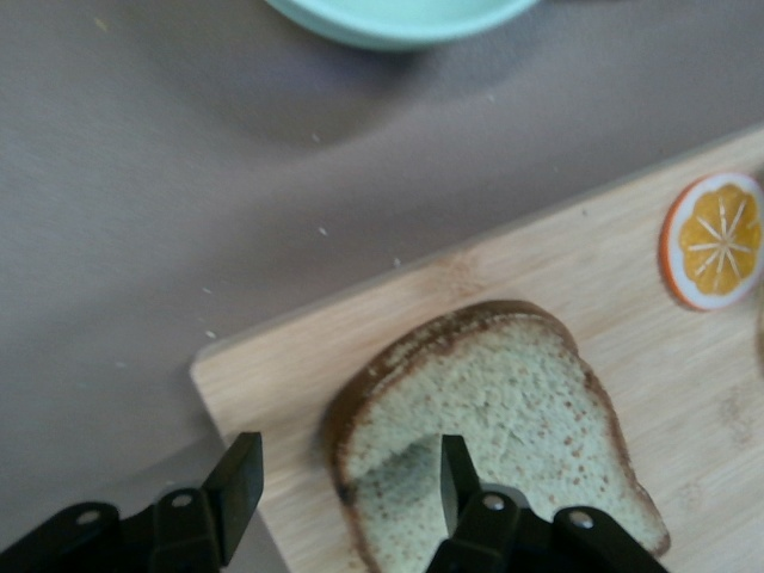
Relative to my fingertips, how far to the side is the orange slice at (712,253)?
1: right 15.0 cm 2: left 15.0 cm
=> 1: right 15.0 cm
For the wooden cutting board at (681,370), what's the left/right correction for the gripper?
1: right 14.4 cm 2: left 14.4 cm
=> 1: right 14.4 cm
gripper pushed 8 cm where it points... still short of the wooden cutting board at (681,370)?
1: No 2: Yes
=> 1: No
